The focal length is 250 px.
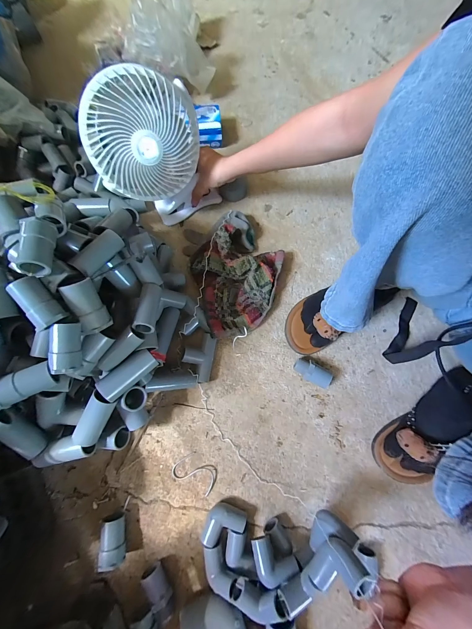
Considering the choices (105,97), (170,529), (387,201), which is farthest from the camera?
(170,529)

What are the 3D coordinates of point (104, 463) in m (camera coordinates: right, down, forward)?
(-0.224, 0.255, 0.426)

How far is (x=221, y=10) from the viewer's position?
757 mm

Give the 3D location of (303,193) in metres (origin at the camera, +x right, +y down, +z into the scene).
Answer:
(0.157, -0.284, 0.584)

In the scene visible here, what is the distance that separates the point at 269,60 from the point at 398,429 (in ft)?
3.17

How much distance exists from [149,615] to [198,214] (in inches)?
27.17

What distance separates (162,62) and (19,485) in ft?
2.86

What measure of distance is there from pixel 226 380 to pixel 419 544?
40.1 cm

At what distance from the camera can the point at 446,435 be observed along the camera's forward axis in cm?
39.0

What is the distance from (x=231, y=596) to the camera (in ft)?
1.12

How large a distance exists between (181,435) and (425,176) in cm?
46.2

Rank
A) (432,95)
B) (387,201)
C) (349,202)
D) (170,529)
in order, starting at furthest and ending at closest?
(349,202) > (170,529) > (387,201) > (432,95)

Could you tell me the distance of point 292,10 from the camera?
77.8 centimetres

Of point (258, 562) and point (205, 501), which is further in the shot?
point (205, 501)

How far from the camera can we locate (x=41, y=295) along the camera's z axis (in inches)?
9.99

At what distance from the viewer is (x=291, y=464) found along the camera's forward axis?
0.43 metres

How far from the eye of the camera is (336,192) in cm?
58.4

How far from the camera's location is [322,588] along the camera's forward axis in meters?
0.29

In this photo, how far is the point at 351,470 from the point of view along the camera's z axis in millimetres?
425

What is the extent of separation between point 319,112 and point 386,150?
20.6cm

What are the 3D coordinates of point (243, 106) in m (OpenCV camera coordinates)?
(0.019, -0.541, 0.649)

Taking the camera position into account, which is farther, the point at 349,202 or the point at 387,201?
the point at 349,202
